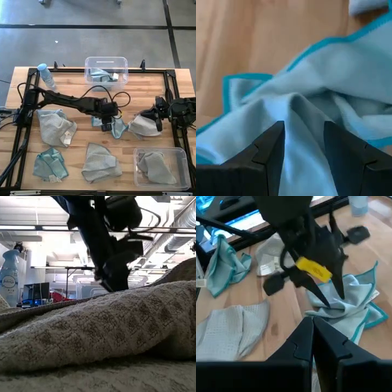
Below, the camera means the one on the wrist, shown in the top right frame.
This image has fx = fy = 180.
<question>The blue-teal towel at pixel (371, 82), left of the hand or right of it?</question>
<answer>right</answer>
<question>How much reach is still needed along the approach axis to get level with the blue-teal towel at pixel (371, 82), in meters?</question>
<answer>0.037 m</answer>
